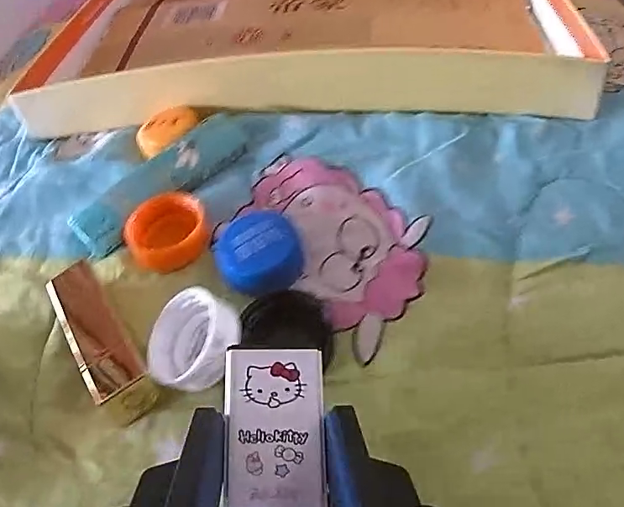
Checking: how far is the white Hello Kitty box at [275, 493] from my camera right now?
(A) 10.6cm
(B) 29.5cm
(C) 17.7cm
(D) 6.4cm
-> A
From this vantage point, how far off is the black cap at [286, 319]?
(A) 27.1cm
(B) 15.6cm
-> B
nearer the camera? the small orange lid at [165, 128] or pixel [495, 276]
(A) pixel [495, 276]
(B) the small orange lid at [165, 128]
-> A
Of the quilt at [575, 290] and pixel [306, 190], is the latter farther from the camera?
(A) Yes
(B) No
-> A
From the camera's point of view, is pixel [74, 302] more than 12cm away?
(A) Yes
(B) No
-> A
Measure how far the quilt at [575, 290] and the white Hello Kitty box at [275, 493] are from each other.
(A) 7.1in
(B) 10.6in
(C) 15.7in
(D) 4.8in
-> D
